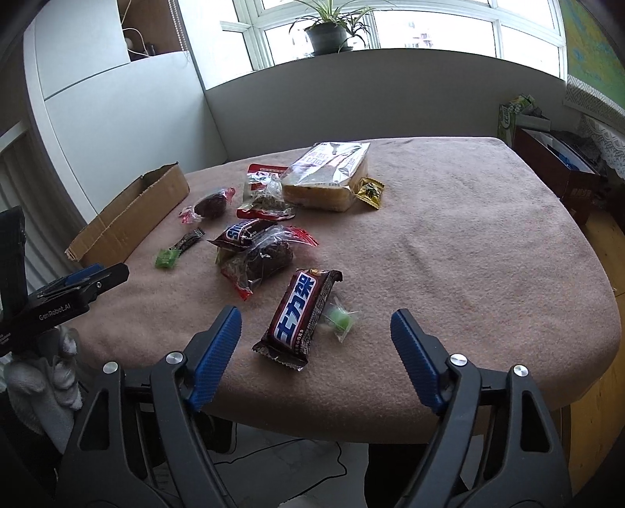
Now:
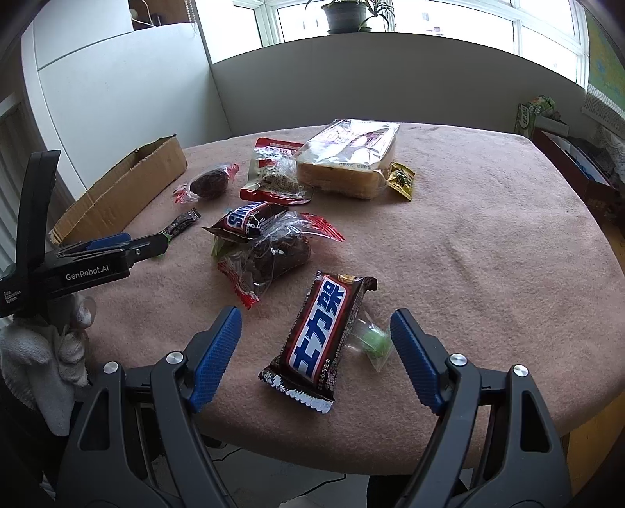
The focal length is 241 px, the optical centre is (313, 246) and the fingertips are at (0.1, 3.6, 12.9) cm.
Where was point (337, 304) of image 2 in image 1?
[308, 290]
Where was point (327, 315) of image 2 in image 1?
[301, 298]
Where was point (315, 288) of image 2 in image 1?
[293, 280]
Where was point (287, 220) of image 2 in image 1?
[273, 231]
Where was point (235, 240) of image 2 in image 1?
[233, 249]
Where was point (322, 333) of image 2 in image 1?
[298, 311]
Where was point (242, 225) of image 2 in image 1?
[238, 237]
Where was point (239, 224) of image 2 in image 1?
[236, 237]
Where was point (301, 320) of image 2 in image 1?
[283, 303]
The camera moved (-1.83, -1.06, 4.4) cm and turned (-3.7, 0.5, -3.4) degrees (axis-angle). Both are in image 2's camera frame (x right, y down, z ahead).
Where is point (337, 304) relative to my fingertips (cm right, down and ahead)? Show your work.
Match in image 1: (308, 290)
Lens distortion: small
Corrected for the turn = (308, 290) rotated by (3.7, -0.5, 3.4) degrees = (304, 274)
Parallax in x = 304 - 337 = -33 px
Pixels from centre = 304 - 313 = -9 px
Depth = (focal length · move right - pixels from centre · move ahead) / parallax = (241 · (-1.83) - (-9) · 4.4) / (-33) = (-441.03 - (-39.6)) / (-33) = -401.43 / (-33) = 12.2 cm
Right of the camera = (x - centre x) · depth / focal length = (337 - 313) · 12.2 / 241 = 1.2 cm
Down from the camera = (y - centre y) · depth / focal length = (304 - 246) · 12.2 / 241 = 2.9 cm
From the fingertips = (right, down, depth) - fingertips = (1.2, 2.9, 12.2) - (0.1, 3.6, 12.9) = (1.1, -0.7, -0.7) cm
Between the fingers? yes
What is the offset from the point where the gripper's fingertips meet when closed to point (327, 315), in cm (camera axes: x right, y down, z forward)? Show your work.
Match in image 1: (301, 298)
Lens distortion: small
Corrected for the turn = (301, 298) rotated by (3.7, -0.5, 3.4) degrees = (296, 281)
Parallax in y = 281 - 315 = -34 px
Pixels from centre = 281 - 246 = 35 px
Depth = (focal length · move down - pixels from centre · move ahead) / parallax = (241 · (-1.06) - 35 · 4.4) / (-34) = (-255.46 - 154) / (-34) = -409.46 / (-34) = 12.0 cm
Right of the camera = (x - centre x) · depth / focal length = (327 - 313) · 12.0 / 241 = 0.7 cm
Down from the camera = (y - centre y) · depth / focal length = (315 - 246) · 12.0 / 241 = 3.4 cm
From the fingertips = (right, down, depth) - fingertips = (0.7, 3.4, 12.0) - (0.1, 3.6, 12.9) = (0.6, -0.2, -0.9) cm
Between the fingers? yes
